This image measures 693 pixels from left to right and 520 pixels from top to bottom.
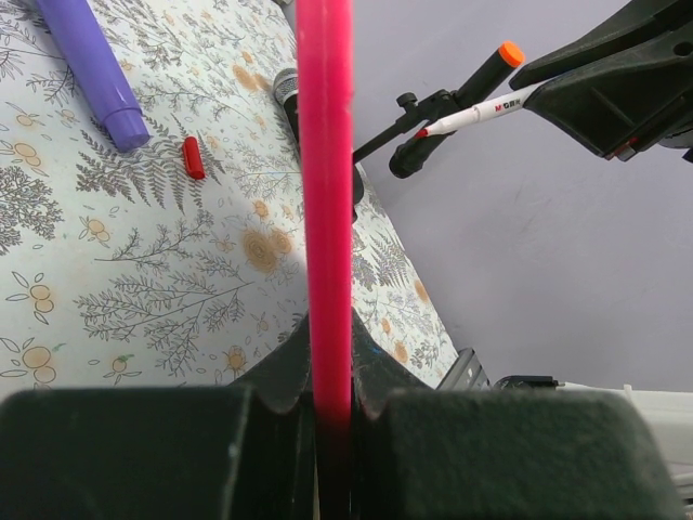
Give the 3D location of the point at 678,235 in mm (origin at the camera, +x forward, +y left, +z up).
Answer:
(584, -474, 40)

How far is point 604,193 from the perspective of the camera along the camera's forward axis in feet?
2.03

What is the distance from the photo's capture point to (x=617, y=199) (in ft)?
2.01

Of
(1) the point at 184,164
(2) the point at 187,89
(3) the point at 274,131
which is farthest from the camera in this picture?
(3) the point at 274,131

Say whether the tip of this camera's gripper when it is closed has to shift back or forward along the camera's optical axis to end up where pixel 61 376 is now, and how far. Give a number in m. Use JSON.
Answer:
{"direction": "forward", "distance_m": 0.071}

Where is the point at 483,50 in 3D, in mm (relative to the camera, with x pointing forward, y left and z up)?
(674, -233, 342)

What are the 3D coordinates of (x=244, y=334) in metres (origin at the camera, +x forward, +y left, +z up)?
(0.339, 0.075, -0.056)

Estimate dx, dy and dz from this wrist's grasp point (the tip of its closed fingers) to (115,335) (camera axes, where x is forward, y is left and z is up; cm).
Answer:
(10.5, 13.3, -2.5)

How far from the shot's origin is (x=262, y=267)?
0.40 m

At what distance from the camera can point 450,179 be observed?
72.1 cm

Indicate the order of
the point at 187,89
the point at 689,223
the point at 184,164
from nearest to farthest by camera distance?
the point at 184,164, the point at 187,89, the point at 689,223

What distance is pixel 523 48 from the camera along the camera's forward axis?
25.47 inches

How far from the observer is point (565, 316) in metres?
0.66

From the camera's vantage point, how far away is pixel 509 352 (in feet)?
2.33

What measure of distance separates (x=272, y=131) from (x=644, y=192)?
1.724ft

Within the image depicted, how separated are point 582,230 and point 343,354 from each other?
682 mm

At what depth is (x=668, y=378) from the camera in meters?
0.61

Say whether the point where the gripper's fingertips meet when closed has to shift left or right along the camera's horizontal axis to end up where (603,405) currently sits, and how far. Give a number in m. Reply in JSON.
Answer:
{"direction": "right", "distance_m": 0.023}

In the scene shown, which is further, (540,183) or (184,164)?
(540,183)

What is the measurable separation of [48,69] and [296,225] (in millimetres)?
257

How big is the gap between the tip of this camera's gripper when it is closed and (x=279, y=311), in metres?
0.24

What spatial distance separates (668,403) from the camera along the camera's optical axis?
15.08 inches

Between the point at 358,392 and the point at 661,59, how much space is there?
25.0 cm

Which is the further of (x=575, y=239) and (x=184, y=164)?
(x=575, y=239)

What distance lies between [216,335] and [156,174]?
0.453 feet

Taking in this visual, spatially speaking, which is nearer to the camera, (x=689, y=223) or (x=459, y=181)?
(x=689, y=223)

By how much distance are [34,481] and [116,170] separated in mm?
323
